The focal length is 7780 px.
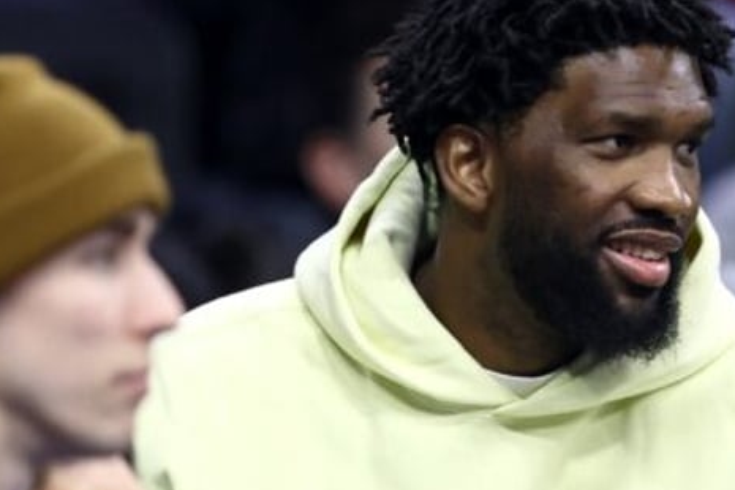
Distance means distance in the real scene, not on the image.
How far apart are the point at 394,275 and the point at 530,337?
194 millimetres

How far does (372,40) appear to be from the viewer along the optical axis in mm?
15314

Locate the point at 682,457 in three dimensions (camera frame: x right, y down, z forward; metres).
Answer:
(0.39, 0.26, 9.62)

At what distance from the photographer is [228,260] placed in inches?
517

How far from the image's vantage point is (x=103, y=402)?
9484 mm

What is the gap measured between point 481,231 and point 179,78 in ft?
19.5

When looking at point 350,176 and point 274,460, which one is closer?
point 274,460

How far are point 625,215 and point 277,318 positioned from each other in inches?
26.0

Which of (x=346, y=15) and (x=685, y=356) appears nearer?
(x=685, y=356)

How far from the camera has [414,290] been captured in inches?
387

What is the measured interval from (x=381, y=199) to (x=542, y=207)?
523 mm

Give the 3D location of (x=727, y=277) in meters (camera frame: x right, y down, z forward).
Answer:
(0.56, 0.05, 12.17)

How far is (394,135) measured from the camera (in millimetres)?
9922

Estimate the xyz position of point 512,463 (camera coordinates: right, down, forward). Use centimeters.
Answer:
(18, 27, 962)

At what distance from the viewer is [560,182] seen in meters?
9.55

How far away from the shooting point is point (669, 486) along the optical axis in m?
9.59

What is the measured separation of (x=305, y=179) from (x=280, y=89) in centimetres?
24

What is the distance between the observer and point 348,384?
387 inches

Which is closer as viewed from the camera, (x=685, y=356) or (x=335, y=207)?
(x=685, y=356)

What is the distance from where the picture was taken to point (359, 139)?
15071 millimetres

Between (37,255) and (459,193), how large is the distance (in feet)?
1.81
